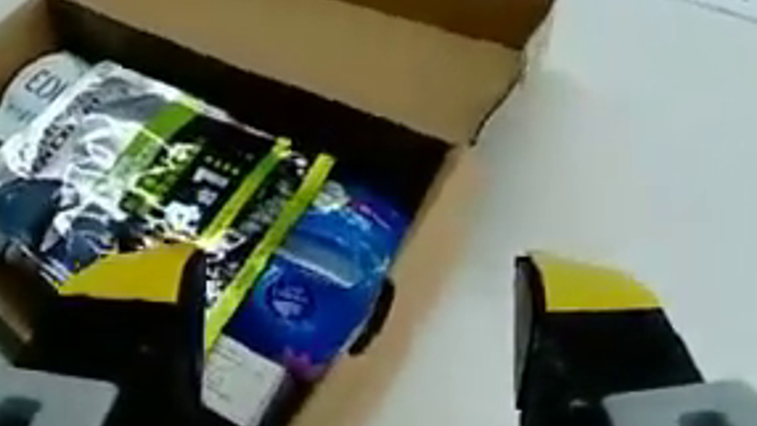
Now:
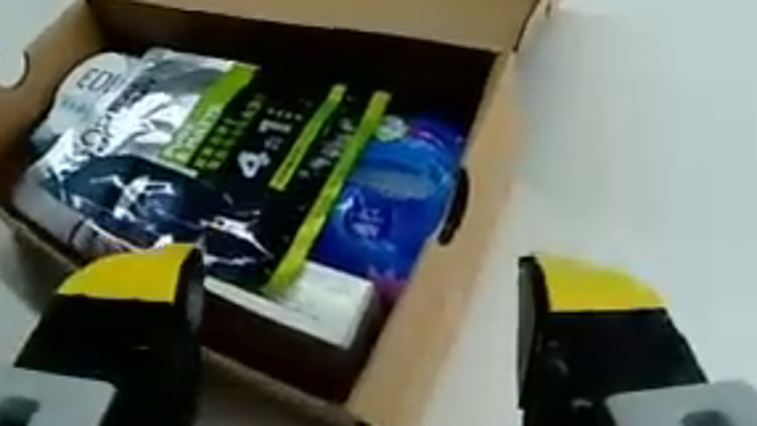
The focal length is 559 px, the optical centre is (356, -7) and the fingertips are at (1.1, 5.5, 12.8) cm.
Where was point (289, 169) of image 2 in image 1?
[219, 229]
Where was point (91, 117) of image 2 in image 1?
[31, 129]
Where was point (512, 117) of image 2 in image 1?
[465, 198]
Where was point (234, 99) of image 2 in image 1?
[174, 136]
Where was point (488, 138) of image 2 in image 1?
[436, 220]
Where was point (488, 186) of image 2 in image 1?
[420, 280]
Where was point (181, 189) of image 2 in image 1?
[109, 230]
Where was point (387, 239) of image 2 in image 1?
[309, 320]
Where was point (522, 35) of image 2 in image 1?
[491, 115]
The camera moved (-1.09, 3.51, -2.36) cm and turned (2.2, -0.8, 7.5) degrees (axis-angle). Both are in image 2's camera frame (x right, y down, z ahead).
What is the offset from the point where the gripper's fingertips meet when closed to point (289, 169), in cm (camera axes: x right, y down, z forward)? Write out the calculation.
Match in image 1: (219, 229)
Lens distortion: too large to triangulate
Estimated depth ≈ 22.7 cm
Right of the camera ≈ -2.9 cm
Down from the camera ≈ 7.5 cm
From the fingertips = (right, down, depth) - fingertips = (-2.9, 7.5, 22.7) - (1.1, 5.5, 12.8) = (-4.0, 2.0, 9.9) cm
Between the fingers? no
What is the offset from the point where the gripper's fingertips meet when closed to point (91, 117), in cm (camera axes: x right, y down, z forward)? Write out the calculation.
Match in image 1: (31, 129)
Lens distortion: too large to triangulate
Estimated depth ≈ 28.0 cm
Right of the camera ≈ -14.7 cm
Down from the camera ≈ 6.9 cm
From the fingertips = (right, down, depth) - fingertips = (-14.7, 6.9, 28.0) - (1.1, 5.5, 12.8) = (-15.8, 1.4, 15.2) cm
Between the fingers? no
